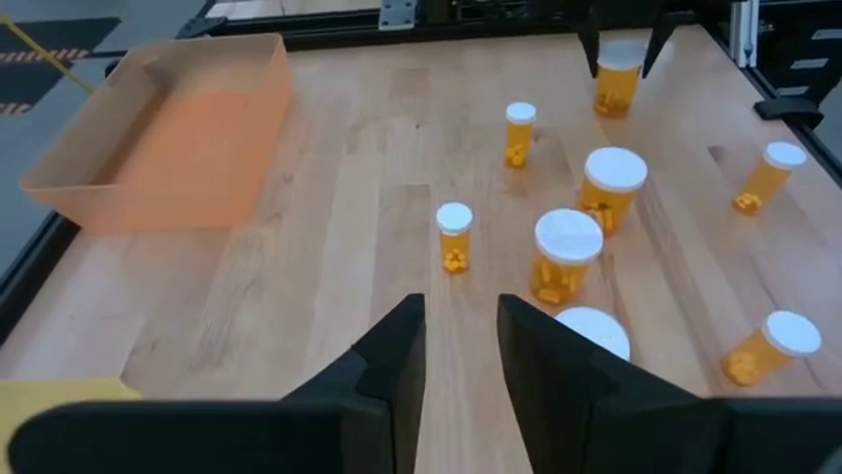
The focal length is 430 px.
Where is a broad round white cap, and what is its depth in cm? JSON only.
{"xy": [615, 165], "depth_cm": 32.7}
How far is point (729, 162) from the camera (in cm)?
41.0
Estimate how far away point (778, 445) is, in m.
0.036
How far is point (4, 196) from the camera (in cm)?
174.4
